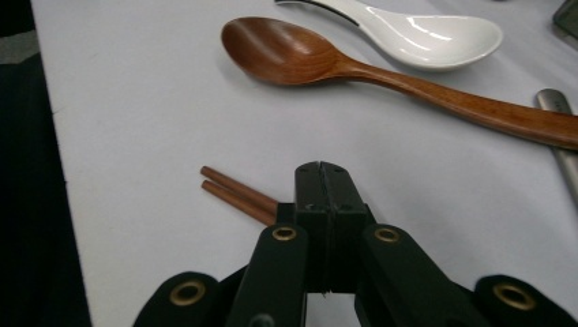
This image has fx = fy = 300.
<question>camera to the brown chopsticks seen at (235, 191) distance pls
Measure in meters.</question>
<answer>0.135</answer>
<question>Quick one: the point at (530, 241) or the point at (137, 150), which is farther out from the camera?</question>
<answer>point at (137, 150)</answer>
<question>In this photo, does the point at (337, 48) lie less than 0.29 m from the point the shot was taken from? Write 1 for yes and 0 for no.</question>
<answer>1</answer>
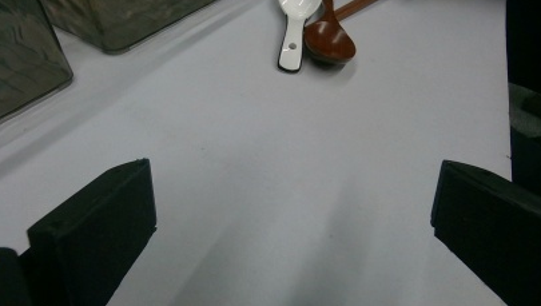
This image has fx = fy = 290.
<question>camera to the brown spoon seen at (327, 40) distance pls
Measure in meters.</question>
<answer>0.213</answer>
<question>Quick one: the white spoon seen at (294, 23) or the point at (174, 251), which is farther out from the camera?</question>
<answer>white spoon seen at (294, 23)</answer>
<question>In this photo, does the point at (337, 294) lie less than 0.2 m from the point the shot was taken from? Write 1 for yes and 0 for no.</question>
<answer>1</answer>
